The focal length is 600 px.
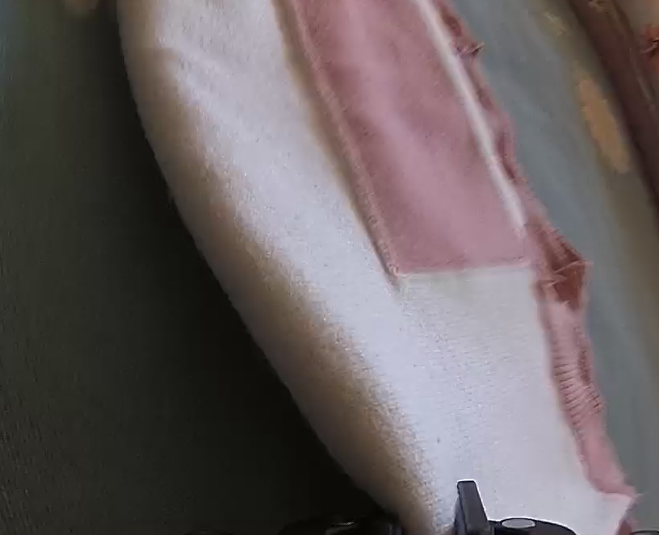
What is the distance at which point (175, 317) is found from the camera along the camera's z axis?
0.543 ft

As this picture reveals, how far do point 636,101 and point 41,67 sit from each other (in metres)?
0.798

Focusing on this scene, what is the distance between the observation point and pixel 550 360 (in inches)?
11.21

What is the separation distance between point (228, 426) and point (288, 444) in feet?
0.069

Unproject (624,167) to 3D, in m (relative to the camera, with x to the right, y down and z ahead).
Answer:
(0.341, -0.128, 0.644)

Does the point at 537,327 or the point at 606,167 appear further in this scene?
the point at 606,167

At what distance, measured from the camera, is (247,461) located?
0.534ft

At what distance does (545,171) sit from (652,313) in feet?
0.708

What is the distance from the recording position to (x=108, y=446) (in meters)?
0.137

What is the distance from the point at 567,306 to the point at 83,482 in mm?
280

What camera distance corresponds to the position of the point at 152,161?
179 millimetres

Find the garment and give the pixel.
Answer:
(290,223)

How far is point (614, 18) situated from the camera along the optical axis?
0.771 m

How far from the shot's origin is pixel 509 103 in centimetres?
43.1

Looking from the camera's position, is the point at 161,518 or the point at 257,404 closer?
the point at 161,518

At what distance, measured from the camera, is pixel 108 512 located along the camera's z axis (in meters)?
0.130

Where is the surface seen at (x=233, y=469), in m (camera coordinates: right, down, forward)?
(-0.028, 0.055, 0.159)
